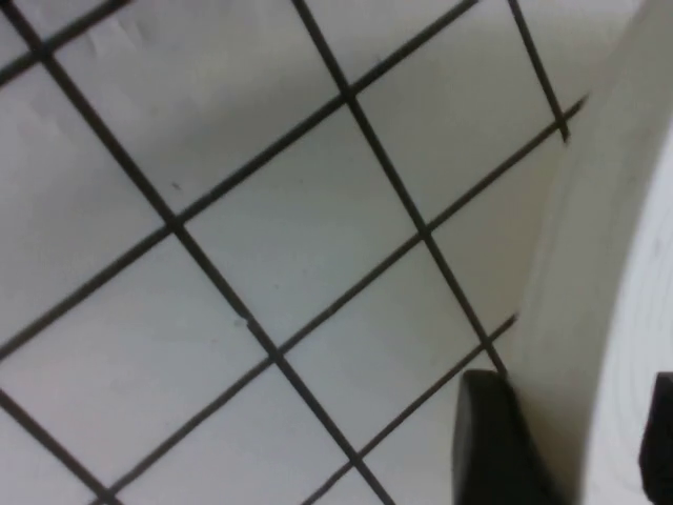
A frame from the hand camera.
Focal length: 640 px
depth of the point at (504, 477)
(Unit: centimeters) The z-distance from the camera to the point at (504, 477) is 8.0 cm.
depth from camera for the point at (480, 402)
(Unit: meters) Looking through the camera, the point at (480, 402) is about 0.100 m away.
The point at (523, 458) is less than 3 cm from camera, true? No.
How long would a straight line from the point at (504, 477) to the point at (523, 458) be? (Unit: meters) Going straight from the point at (504, 477) to the point at (523, 458) covers 0.005 m.
